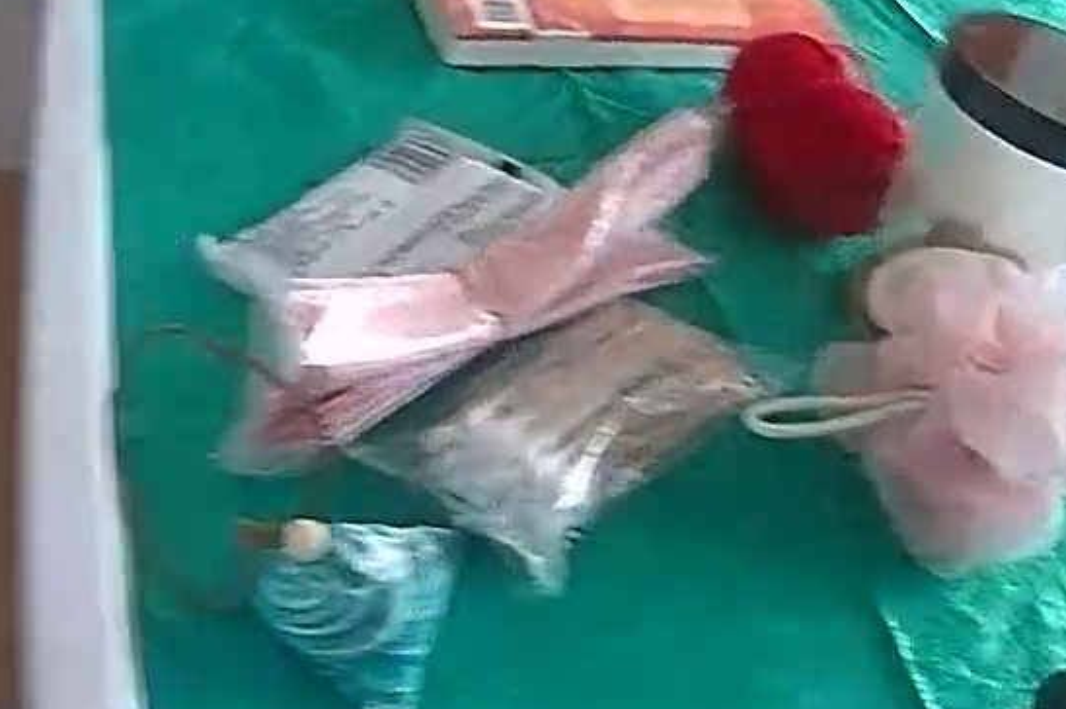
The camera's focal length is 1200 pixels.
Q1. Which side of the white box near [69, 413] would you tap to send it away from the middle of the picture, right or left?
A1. Right

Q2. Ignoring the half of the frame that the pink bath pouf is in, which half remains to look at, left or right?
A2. Left

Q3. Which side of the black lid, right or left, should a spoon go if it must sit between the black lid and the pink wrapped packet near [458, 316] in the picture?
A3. Left

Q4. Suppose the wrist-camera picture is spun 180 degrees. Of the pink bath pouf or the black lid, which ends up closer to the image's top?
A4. The pink bath pouf

